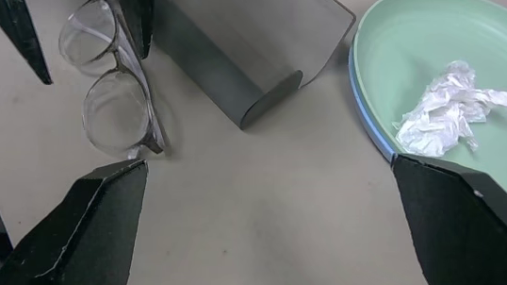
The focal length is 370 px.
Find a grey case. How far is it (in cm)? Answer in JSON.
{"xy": [241, 27], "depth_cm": 25.7}
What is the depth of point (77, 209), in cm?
7.0
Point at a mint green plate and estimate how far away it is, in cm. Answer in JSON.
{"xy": [401, 27], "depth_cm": 28.9}
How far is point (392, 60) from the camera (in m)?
0.27
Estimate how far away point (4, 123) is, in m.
0.21
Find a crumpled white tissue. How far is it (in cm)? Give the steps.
Location: (448, 106)
Opposite edges: (425, 90), (473, 134)
Span in the image = sqrt((473 - 425)**2 + (134 - 90)**2) = 65 px
Actual span ~ 4.0 cm
Distance = focal length * actual span / span in the image = 370 * 4.0 / 65 = 22.8 cm
